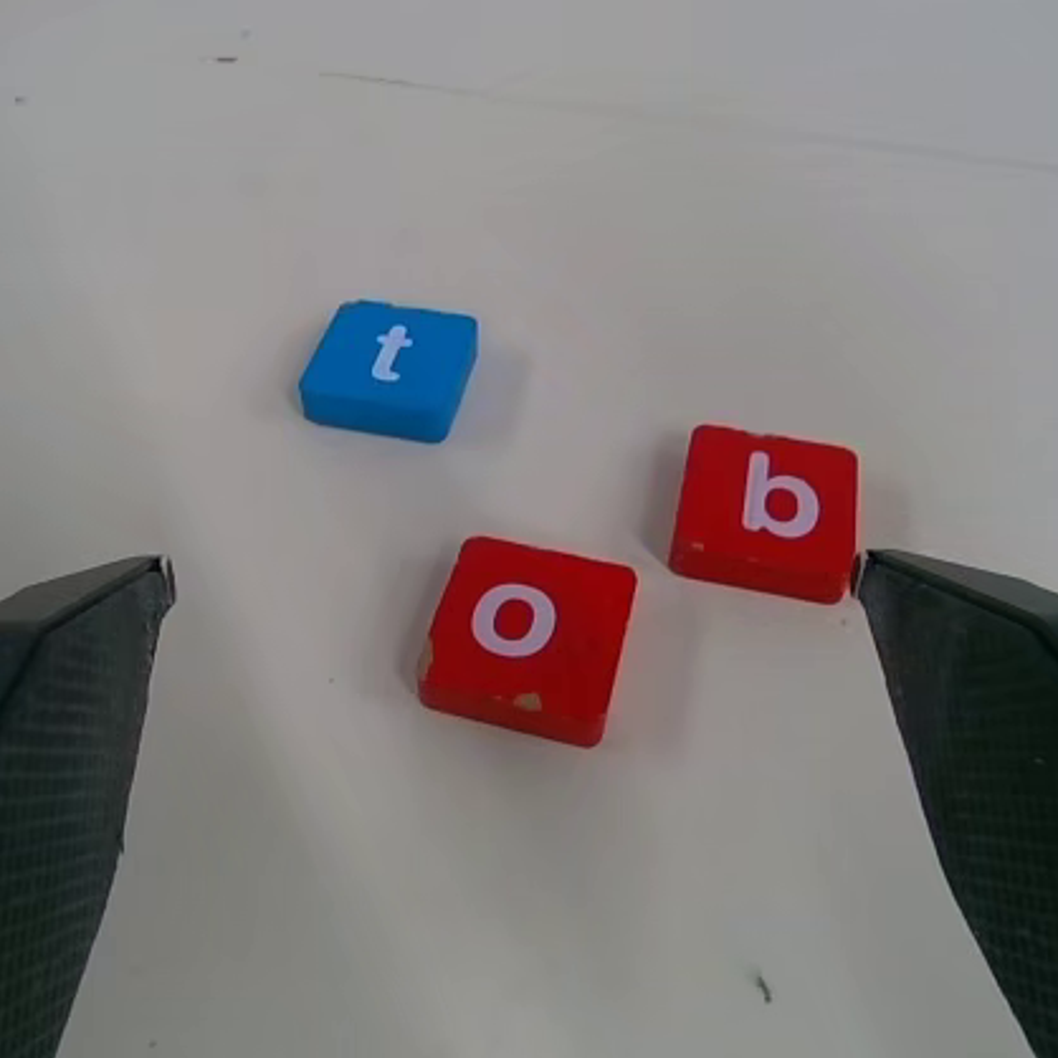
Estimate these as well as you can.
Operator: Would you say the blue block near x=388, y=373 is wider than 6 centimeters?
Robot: nope
